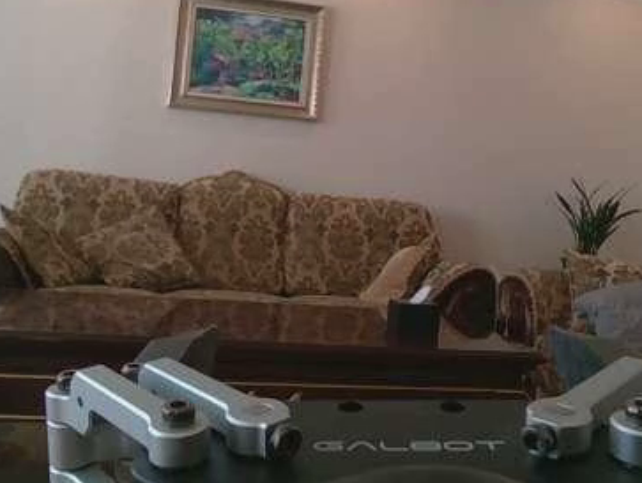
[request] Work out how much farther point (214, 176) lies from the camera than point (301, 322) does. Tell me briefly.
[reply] by 1.51 m
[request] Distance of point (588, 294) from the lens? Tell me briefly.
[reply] Depth: 2.45 m.
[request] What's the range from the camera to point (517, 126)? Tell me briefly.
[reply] Estimated at 3.96 m.
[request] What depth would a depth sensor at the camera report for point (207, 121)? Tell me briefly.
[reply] It's roughly 3.71 m from the lens.
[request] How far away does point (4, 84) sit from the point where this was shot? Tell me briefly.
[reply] Looks like 3.56 m.
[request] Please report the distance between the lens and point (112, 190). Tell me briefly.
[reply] Estimated at 3.37 m.
